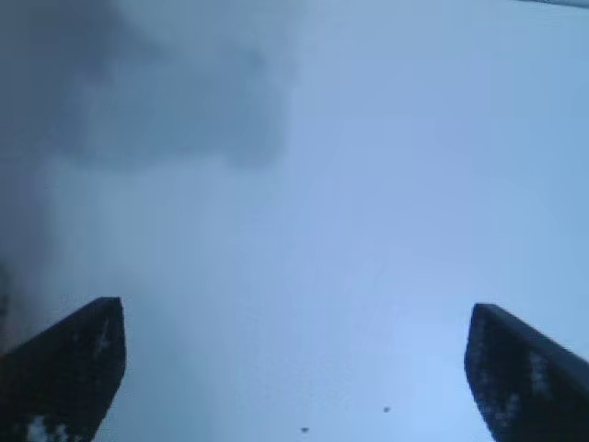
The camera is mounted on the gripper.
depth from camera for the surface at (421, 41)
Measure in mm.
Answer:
Approximately 263 millimetres.
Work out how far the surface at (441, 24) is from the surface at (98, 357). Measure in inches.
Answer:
Looks like 9.4 inches.
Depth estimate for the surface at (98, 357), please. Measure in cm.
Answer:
The depth is 10.6 centimetres.
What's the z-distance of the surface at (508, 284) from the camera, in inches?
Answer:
Somewhere near 10.6 inches.
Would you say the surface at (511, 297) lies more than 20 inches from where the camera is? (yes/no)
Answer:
No.
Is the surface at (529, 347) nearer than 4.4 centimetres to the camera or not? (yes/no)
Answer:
No.
